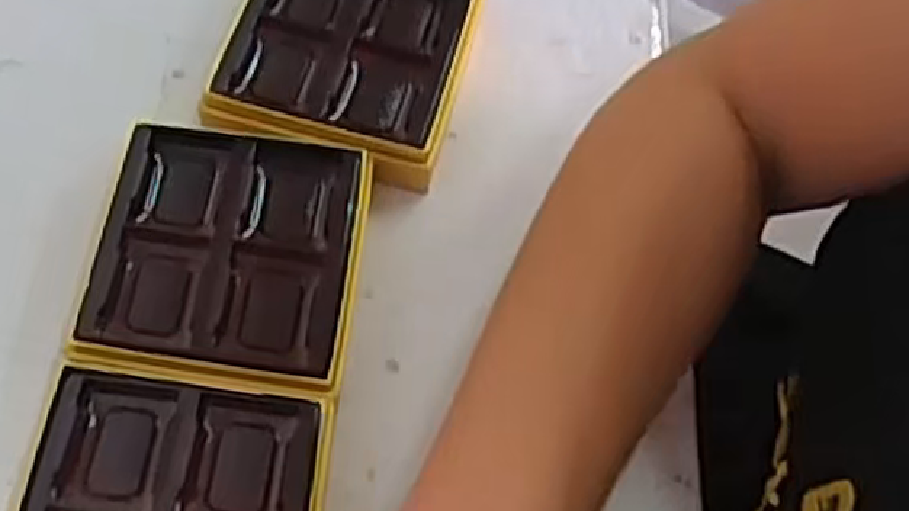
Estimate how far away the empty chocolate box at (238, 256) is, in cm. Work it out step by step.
Opposite edges: (100, 229), (354, 272)
Actual size ≈ 9.7 cm
Apparent size = √((354 − 100)² + (272 − 229)²) = 258 px
Focal length ≈ 1070 px
Depth = focal length × actual size / apparent size = 1070 × 9.7 / 258 = 40.2 cm
